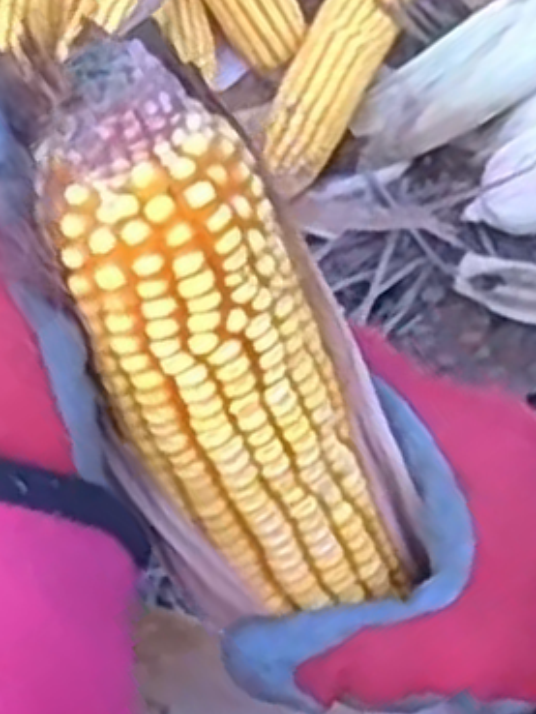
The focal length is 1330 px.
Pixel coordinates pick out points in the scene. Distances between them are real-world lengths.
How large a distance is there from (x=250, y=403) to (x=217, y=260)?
0.036 metres

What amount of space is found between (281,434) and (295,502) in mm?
20

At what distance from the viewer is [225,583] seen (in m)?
0.320

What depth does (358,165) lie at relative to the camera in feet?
3.062

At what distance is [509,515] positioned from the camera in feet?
1.062

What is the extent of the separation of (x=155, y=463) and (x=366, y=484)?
5.7 cm

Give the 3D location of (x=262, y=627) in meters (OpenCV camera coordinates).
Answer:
(-0.002, 0.065, 0.322)

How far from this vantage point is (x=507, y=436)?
1.090ft

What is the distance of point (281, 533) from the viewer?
311 millimetres

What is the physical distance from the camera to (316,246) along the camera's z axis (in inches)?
36.27

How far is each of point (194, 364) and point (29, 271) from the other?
0.130 feet

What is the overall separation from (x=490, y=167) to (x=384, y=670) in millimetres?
665

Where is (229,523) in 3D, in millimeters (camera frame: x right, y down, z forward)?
(-9, 38, 307)

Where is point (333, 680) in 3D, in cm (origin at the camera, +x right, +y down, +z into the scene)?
(1.5, 7.5, 31.6)

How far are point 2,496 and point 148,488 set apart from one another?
5.2 cm

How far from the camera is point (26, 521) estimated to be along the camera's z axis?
25.7 centimetres

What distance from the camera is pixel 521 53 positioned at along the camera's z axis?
92.9cm

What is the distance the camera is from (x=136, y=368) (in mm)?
279

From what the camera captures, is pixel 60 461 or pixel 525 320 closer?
pixel 60 461
